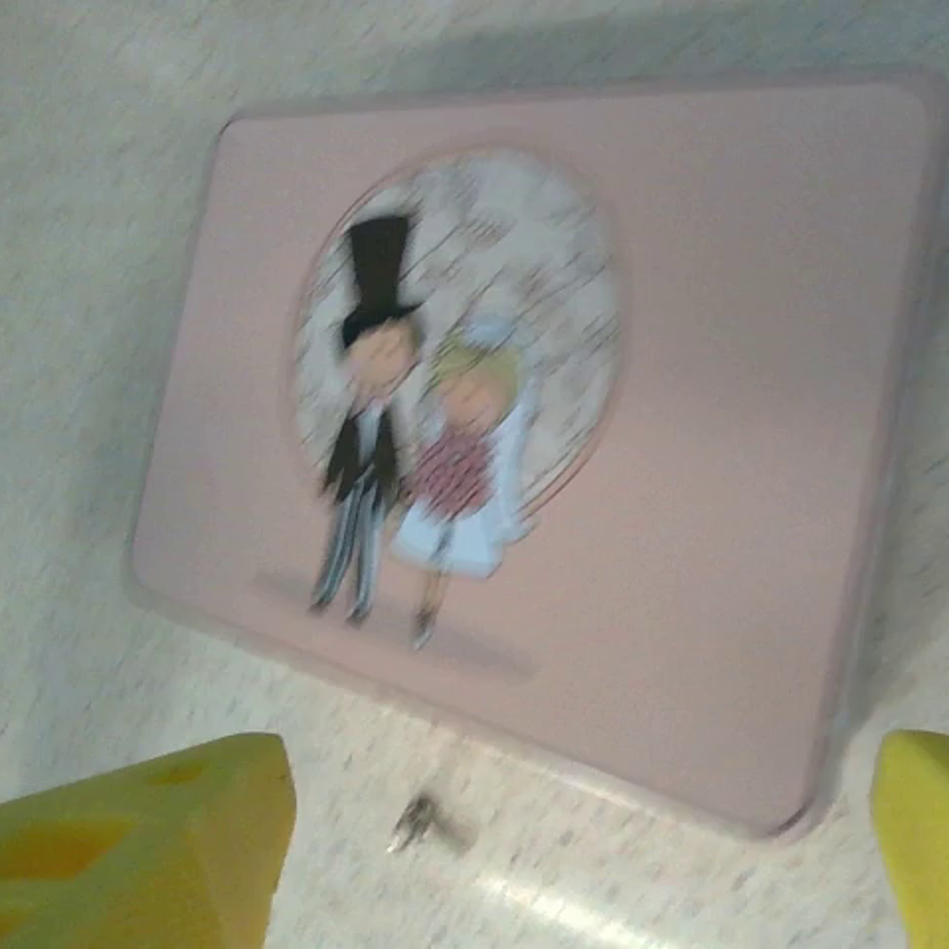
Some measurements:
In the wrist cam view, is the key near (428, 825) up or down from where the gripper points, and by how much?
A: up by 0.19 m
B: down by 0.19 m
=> B
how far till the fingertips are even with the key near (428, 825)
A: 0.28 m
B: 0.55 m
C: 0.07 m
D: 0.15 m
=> D
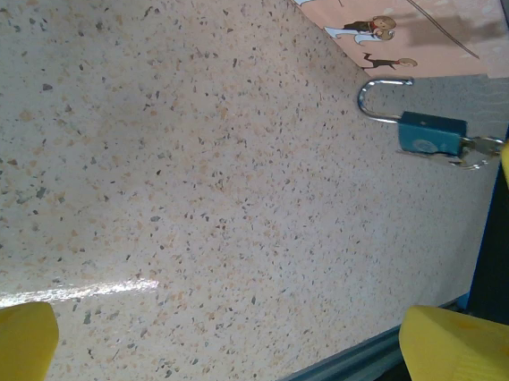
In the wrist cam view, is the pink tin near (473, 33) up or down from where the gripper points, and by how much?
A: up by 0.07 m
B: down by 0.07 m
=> A
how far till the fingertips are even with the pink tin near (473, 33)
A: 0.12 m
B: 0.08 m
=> A
